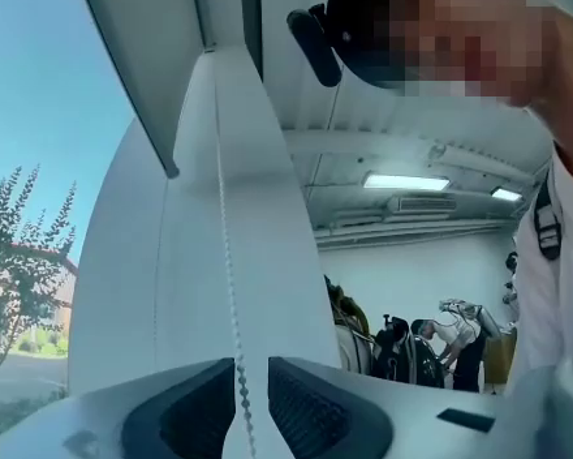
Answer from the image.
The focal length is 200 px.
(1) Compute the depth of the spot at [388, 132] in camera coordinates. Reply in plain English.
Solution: The distance between the lens and the spot at [388, 132] is 6 ft.
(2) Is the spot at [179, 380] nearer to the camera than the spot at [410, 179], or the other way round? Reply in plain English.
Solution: Comparing how far the spot at [410, 179] and the spot at [179, 380] are from the camera, the nearer is the spot at [179, 380].
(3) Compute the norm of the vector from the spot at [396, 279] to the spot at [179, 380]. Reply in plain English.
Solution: Straight-line distance, the spot at [396, 279] to the spot at [179, 380]: 11 ft.
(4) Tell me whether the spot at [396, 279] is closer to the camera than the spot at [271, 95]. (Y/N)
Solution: N
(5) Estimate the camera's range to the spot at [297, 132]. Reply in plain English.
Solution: In camera coordinates, the spot at [297, 132] has a depth of 5 ft.
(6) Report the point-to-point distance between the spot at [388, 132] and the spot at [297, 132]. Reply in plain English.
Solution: The actual distance between the spot at [388, 132] and the spot at [297, 132] is close to 3 ft.
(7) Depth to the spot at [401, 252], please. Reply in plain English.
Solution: From where the picture was taken, the spot at [401, 252] is about 10 ft away.
